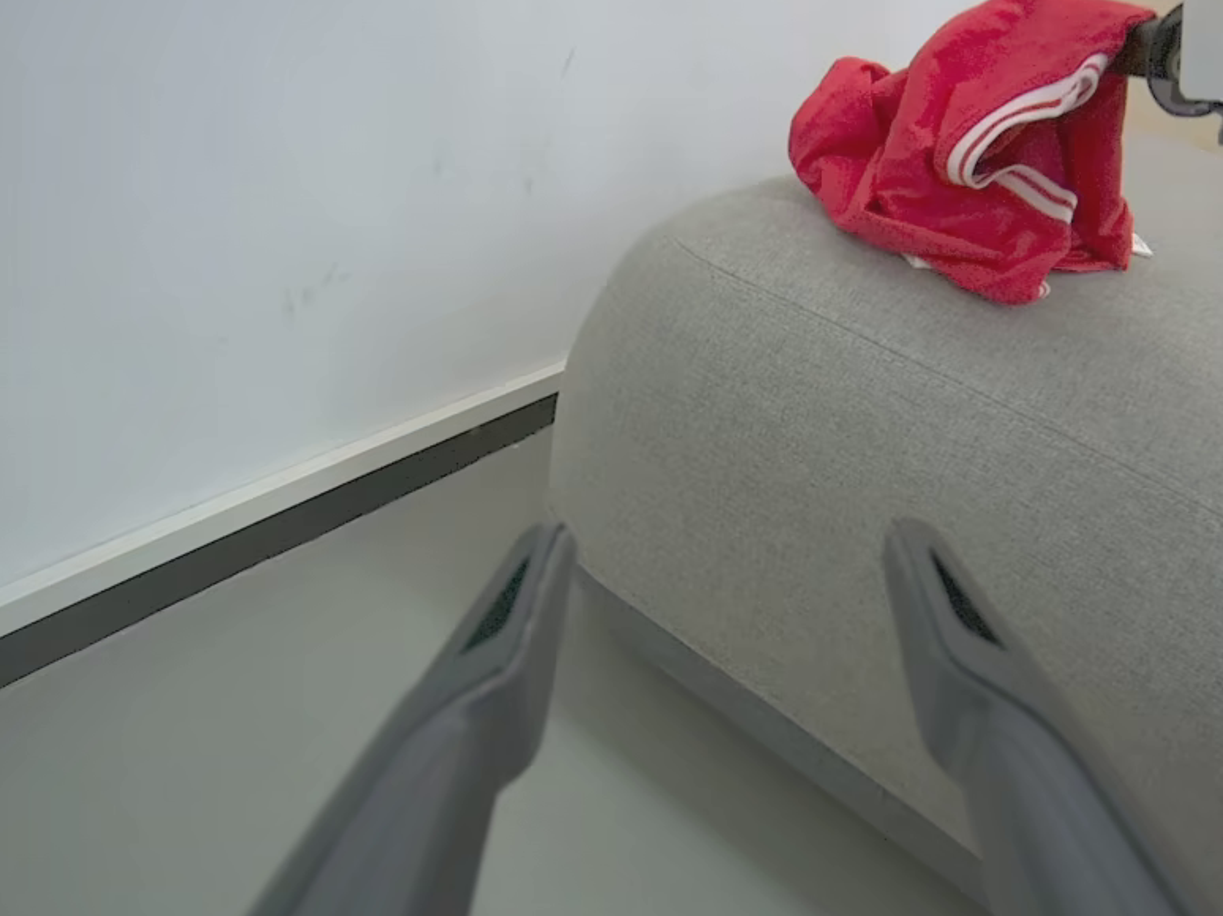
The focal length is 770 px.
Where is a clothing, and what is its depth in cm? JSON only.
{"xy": [956, 152], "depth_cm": 33.0}
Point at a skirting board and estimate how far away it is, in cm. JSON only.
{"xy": [289, 491], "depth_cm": 55.7}
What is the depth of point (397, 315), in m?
0.574
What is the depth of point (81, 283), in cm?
38.9
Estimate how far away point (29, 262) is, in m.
0.365
